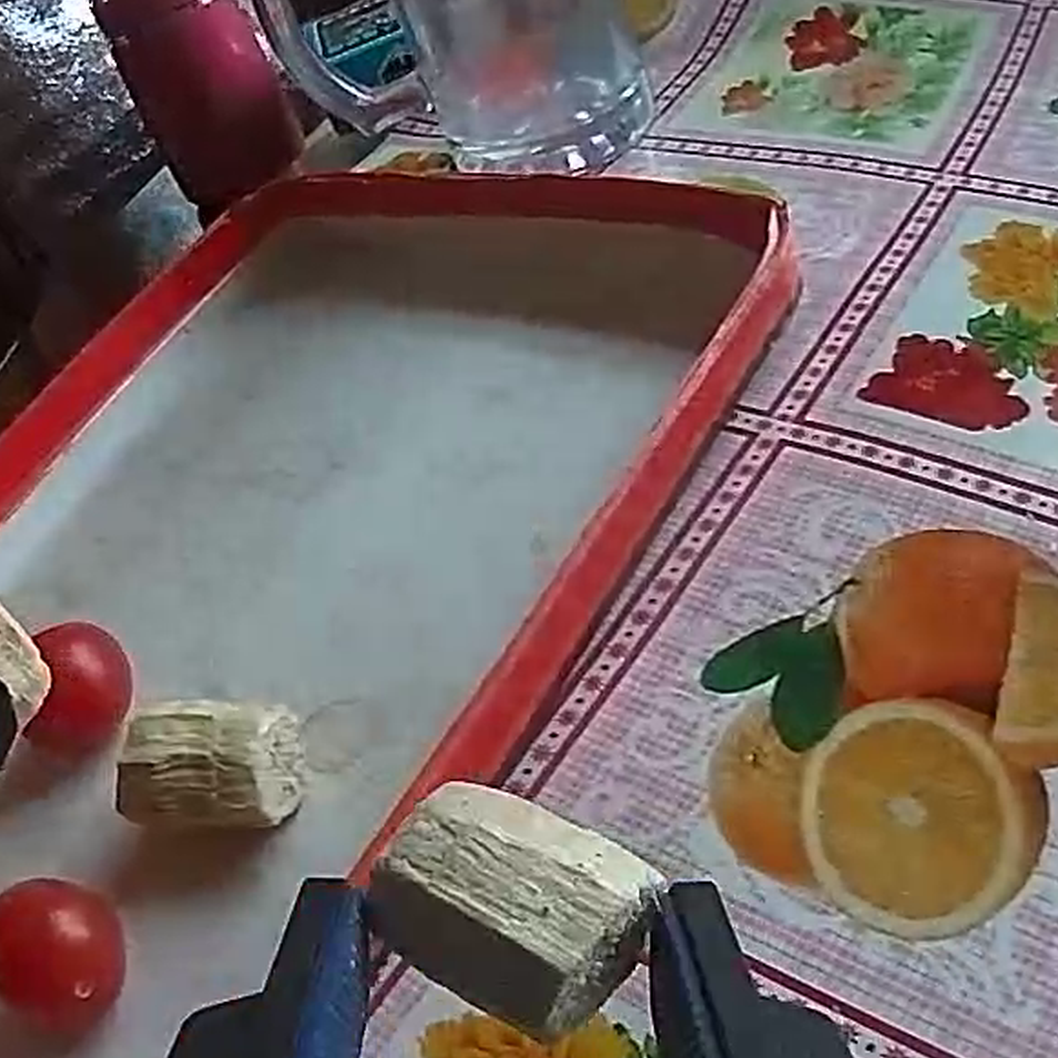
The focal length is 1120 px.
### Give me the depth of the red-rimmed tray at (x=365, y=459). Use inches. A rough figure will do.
12 in.

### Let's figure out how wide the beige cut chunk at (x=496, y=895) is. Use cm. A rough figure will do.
3 cm.

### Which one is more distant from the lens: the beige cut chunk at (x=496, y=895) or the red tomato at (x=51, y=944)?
The red tomato.

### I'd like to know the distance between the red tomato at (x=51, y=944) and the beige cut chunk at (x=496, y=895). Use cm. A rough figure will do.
13 cm.

